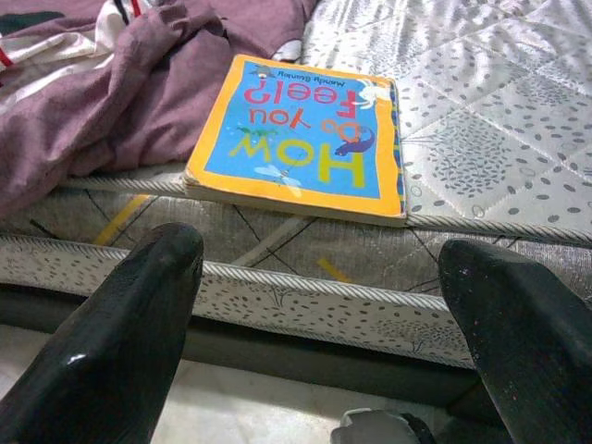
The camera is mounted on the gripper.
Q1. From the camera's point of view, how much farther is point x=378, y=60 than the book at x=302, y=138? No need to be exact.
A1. 105 mm

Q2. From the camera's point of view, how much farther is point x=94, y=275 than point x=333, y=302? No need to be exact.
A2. 69 mm

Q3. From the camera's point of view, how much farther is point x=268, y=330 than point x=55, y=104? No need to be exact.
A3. 154 mm

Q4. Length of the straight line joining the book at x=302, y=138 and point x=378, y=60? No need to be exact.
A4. 177 mm

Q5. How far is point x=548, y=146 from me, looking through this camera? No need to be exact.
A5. 317 mm

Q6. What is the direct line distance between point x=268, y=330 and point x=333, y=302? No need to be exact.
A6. 135 mm

